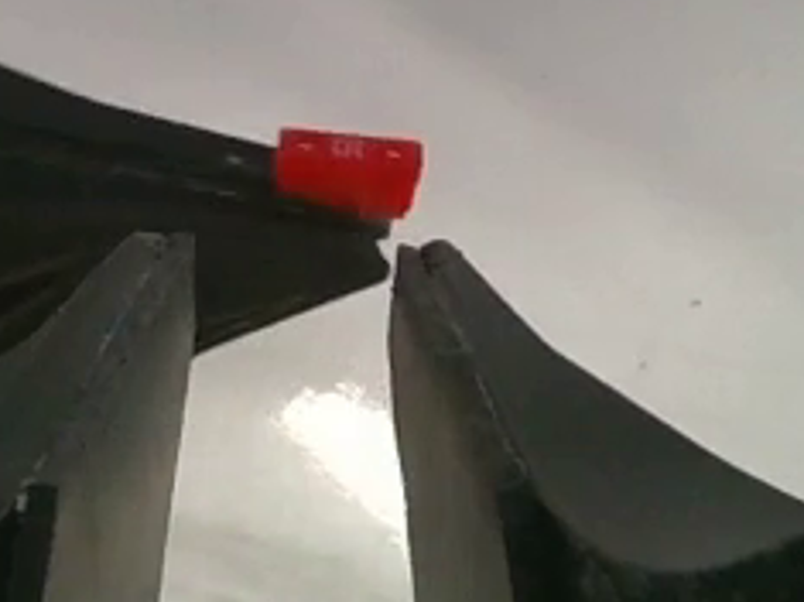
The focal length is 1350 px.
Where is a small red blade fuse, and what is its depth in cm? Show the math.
Position in the image: (323, 165)
Edges: (274, 167), (420, 181)
Span in the image = sqrt((420 - 274)**2 + (181 - 167)**2) = 147 px
True span ~ 1.9 cm
Depth = focal length * true span / span in the image = 1350 * 1.9 / 147 = 17.4 cm
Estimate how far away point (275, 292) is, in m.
0.184
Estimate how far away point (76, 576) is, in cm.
7.6
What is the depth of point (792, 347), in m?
0.282
